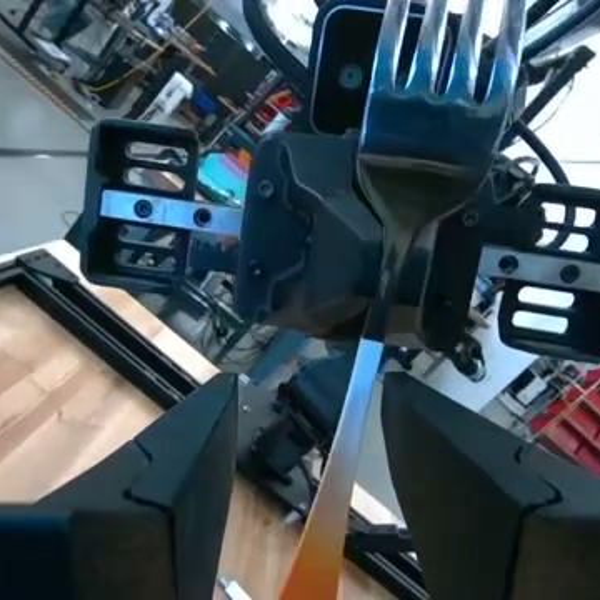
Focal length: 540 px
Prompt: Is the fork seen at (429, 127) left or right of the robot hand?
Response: Right.

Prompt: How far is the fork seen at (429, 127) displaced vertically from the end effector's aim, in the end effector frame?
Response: 0.052 metres up.

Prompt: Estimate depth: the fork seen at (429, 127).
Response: About 0.093 metres.

